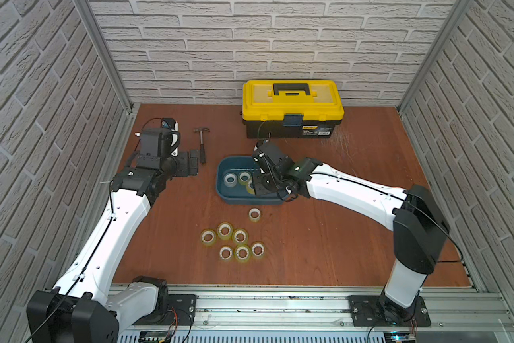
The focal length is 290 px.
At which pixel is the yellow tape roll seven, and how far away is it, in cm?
(225, 252), 84.8 cm
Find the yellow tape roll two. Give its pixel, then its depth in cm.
(207, 237), 87.5 cm
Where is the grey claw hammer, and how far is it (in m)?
(200, 130), 1.129 m
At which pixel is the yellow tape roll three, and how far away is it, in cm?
(225, 230), 88.9 cm
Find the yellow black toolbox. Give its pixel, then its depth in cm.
(271, 108), 100.5 cm
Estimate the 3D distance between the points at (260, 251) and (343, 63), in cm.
75.1
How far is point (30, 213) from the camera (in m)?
0.719
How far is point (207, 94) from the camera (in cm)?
123.1
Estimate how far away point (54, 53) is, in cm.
80.3
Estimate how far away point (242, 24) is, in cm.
98.8
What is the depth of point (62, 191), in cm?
84.3
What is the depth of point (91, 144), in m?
0.994
